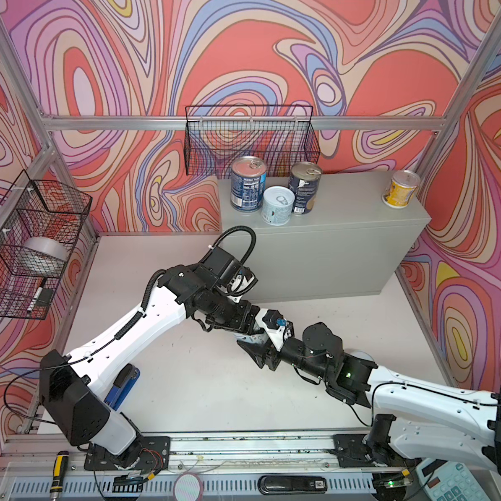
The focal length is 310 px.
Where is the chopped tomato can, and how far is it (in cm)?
(305, 176), 73.1 cm
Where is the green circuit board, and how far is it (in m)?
(123, 483), 0.716 m
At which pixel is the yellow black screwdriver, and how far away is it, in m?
(61, 463), 0.706 m
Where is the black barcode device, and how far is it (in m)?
(267, 485), 0.656 m
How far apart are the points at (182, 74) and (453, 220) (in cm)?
89.5
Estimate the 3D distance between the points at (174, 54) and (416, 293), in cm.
109.5
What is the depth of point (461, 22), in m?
0.77
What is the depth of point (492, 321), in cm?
77.6
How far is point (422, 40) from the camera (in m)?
0.80
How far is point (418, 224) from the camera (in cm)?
81.5
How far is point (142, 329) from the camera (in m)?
0.46
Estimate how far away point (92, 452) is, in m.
0.74
